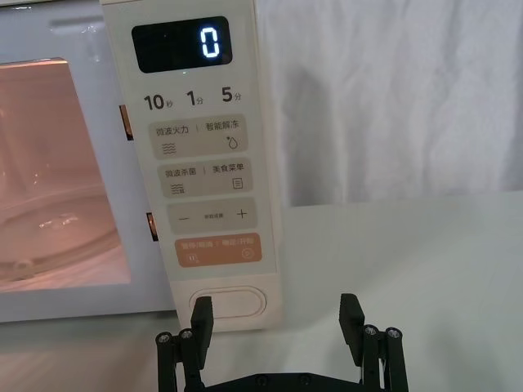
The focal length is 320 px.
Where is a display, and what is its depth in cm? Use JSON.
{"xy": [181, 44], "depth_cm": 17.3}
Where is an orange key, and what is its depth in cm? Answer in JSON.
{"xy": [217, 251], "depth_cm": 22.2}
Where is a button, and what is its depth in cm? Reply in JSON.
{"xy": [228, 303], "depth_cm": 24.0}
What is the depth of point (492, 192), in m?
0.542
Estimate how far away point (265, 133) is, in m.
0.193
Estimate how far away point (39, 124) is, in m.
0.468
